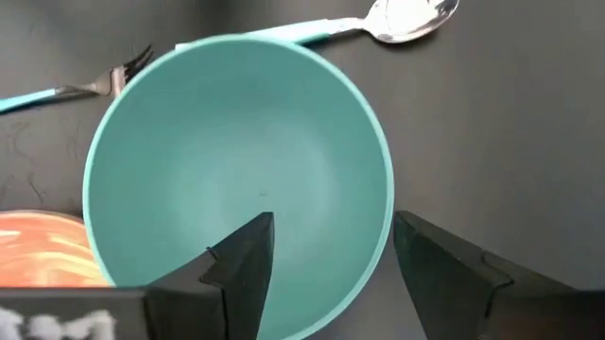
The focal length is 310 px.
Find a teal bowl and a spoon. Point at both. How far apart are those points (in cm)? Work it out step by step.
Teal bowl: pixel (236, 161), depth ~ 20.9 cm
Spoon: pixel (406, 19), depth ~ 20.7 cm
Offset in the image plane ~ 15.1 cm
Depth offset = 20.9 - 20.7 = 0.2 cm
Straight-line distance = sqrt(offset in the image plane**2 + depth offset**2) = sqrt(15.1**2 + 0.2**2) = 15.1 cm
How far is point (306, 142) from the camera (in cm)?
19.6
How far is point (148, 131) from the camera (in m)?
0.172
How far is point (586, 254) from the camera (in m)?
0.191
